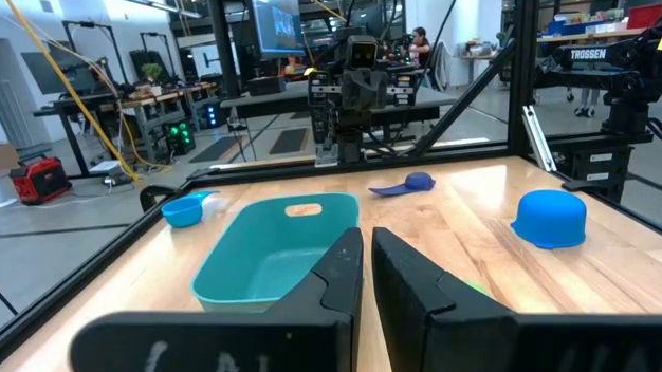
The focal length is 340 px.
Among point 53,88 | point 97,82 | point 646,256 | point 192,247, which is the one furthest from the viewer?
point 97,82

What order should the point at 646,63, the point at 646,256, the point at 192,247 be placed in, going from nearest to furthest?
the point at 646,256 → the point at 192,247 → the point at 646,63

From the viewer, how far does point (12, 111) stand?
12.865 ft

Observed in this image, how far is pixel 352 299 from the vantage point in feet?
0.21

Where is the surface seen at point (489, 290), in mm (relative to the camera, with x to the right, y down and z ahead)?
(162, 107, 346)

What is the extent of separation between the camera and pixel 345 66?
1.927ft

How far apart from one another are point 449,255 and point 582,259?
0.14m

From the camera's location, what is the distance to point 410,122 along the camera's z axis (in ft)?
3.82

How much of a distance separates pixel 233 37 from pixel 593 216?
3.594 ft

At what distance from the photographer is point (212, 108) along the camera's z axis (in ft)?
17.65

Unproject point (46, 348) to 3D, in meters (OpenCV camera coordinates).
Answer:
(-0.286, 0.163, 0.343)

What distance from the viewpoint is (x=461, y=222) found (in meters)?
0.48

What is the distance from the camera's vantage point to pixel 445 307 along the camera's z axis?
0.06m

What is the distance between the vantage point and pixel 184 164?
13.253 ft

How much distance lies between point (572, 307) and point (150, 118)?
481.4 centimetres

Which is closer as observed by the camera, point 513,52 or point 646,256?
point 646,256

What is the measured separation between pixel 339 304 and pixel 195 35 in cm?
597.8

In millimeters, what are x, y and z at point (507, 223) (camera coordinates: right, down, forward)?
(243, 52, 467)

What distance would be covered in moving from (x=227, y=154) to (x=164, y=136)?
0.94 metres

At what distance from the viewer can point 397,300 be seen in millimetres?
79

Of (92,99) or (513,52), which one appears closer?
(513,52)

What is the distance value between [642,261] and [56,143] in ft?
17.76
